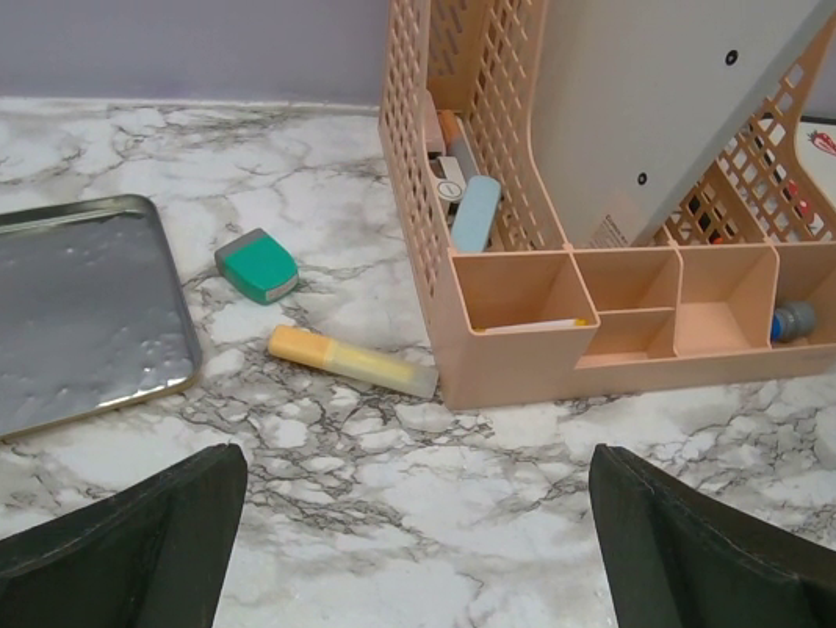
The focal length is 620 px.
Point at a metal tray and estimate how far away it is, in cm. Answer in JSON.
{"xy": [64, 321], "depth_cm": 41.7}
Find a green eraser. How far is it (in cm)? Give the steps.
Pixel: (259, 267)
Edge pixels: (233, 241), (285, 293)
Apparent size = sqrt((285 - 233)**2 + (293 - 241)**2) = 74 px
Physical size ~ 5.6 cm
Distance from the camera = focal length * physical size / apparent size = 620 * 5.6 / 74 = 46.9 cm
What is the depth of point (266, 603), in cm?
34.2
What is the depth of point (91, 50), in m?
0.526
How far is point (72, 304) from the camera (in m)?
0.425
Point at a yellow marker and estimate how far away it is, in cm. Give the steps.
Pixel: (307, 348)
Edge pixels: (271, 338), (435, 385)
Apparent size = sqrt((435 - 271)**2 + (385 - 338)**2) = 171 px
Physical size ~ 11.6 cm
Distance from the camera = focal length * physical size / apparent size = 620 * 11.6 / 171 = 42.1 cm
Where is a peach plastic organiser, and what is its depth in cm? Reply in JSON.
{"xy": [708, 314], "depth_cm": 48.2}
